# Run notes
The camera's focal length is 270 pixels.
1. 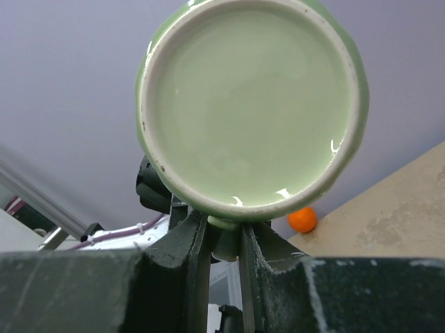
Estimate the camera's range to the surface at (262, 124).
8.8 centimetres

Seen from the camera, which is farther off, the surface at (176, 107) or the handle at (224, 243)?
the handle at (224, 243)

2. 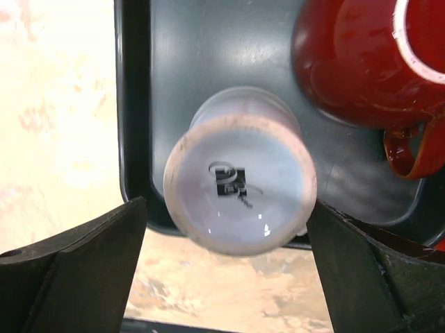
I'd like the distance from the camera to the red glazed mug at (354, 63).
13.3 centimetres

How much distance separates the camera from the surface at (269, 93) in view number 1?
8.6 centimetres

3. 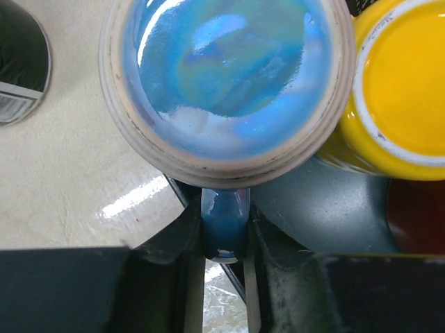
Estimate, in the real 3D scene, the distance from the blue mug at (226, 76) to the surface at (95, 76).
16.2 centimetres

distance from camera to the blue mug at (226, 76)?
8.4 centimetres

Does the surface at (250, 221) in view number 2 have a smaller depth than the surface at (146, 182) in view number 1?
yes

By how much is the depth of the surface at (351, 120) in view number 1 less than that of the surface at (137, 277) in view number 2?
16.7 centimetres

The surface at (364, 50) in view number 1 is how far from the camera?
60.6 centimetres

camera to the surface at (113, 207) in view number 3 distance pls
21.3 centimetres

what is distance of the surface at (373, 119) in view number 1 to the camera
68.0 centimetres

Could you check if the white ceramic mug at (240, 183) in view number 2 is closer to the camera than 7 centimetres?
no

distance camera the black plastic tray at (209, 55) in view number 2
19.1 centimetres

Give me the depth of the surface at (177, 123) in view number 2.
20.6 centimetres

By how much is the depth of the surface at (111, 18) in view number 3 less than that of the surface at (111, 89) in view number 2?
11.9 centimetres

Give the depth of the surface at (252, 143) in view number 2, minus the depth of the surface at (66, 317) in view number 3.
8.3 centimetres

